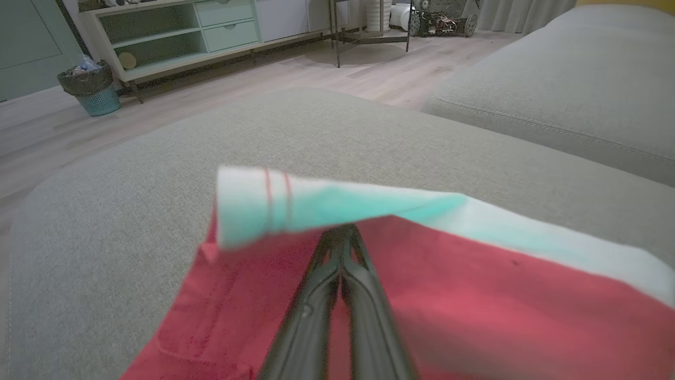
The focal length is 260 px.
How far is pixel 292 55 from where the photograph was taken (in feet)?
7.477

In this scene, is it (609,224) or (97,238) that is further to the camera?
(97,238)

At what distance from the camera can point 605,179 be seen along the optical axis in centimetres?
21.6

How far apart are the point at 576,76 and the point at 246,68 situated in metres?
2.171

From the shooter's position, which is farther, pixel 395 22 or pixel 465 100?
pixel 395 22

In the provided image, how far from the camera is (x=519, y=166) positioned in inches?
9.25

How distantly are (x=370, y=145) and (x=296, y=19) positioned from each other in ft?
7.925

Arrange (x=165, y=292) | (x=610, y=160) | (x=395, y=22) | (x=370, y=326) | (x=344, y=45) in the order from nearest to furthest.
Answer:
1. (x=370, y=326)
2. (x=165, y=292)
3. (x=610, y=160)
4. (x=344, y=45)
5. (x=395, y=22)

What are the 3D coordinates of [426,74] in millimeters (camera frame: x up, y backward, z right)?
(910, -1710, 586)

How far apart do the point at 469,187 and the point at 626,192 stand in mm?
129

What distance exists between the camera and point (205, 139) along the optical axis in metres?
0.323

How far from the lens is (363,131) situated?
303 millimetres

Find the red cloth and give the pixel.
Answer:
(474, 295)

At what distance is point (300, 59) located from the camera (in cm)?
215.1

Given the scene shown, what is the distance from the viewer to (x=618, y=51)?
579mm

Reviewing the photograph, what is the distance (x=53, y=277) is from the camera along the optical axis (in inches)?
7.57

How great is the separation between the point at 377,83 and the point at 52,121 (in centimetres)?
199.4

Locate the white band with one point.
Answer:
(338, 208)

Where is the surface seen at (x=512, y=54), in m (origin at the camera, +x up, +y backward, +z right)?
(0.375, -0.605, 0.418)
